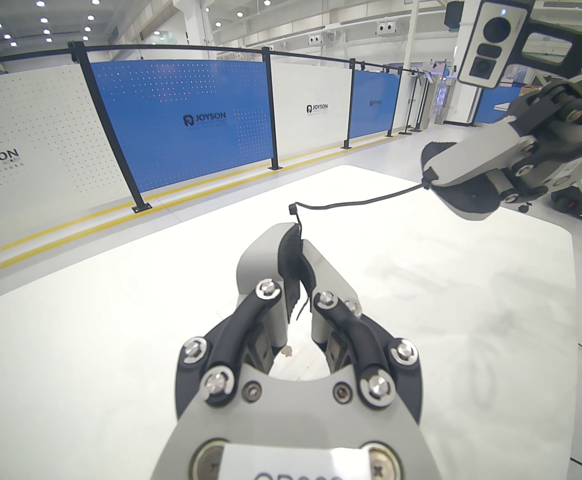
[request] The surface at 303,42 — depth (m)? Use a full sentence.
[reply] From the lens, the surface at 303,42 is about 4.44 m away.
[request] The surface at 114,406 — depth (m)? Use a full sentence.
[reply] From the lens, the surface at 114,406 is about 0.18 m away.
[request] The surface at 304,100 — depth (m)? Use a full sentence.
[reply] From the lens, the surface at 304,100 is about 2.39 m away.
